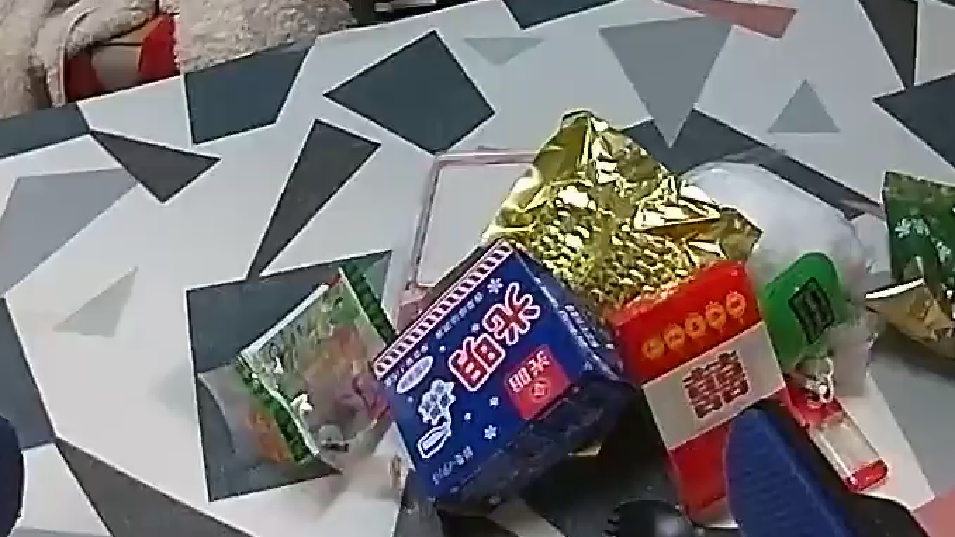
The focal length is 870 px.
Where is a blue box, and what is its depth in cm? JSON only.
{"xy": [500, 377], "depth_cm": 32.0}
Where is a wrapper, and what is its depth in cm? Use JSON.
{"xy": [930, 218], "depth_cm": 37.3}
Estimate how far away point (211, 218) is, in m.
0.54
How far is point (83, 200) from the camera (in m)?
0.58
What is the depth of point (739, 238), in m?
0.33
